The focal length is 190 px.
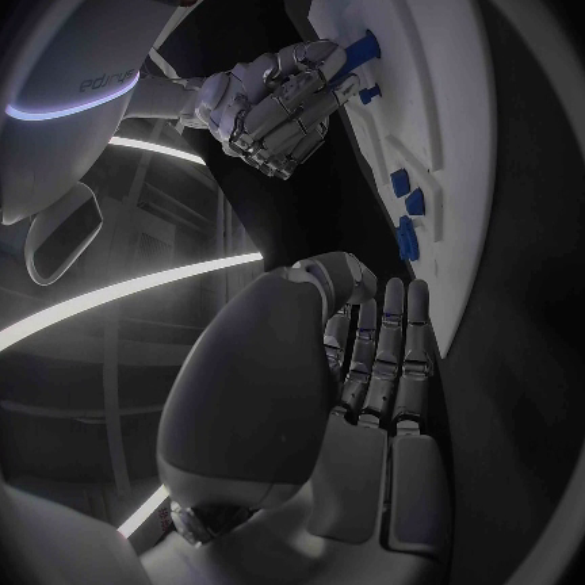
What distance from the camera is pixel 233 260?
195.0cm

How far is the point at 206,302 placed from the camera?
226.5 cm

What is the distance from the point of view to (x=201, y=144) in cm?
117.8

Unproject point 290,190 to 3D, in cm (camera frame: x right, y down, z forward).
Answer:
(-1.3, -58.7, 124.2)

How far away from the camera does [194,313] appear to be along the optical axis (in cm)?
209.0

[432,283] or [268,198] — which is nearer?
[432,283]

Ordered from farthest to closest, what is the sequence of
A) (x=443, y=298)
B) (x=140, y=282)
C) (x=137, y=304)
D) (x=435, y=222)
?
(x=137, y=304)
(x=140, y=282)
(x=443, y=298)
(x=435, y=222)

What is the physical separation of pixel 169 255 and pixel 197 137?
1.20m

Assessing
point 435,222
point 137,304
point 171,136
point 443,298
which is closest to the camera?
point 435,222

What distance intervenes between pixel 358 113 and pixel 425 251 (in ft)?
0.67

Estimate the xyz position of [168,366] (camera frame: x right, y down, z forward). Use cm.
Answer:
(-119.3, 56.0, 146.5)

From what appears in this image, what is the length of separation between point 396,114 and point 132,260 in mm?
2219

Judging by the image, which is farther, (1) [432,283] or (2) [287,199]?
(2) [287,199]

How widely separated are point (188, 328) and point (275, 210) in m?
1.49

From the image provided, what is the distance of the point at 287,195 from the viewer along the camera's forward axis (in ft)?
4.18

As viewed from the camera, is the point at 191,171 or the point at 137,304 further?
the point at 191,171

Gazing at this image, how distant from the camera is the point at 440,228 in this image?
0.424 feet

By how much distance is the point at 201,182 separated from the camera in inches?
95.29

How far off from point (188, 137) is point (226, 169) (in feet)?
1.34

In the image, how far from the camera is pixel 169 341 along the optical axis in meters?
1.72

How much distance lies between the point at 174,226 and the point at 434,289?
2.54 meters

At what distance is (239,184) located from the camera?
134.9 cm

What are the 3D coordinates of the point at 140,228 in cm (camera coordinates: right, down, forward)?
(-168.7, -59.3, 157.5)
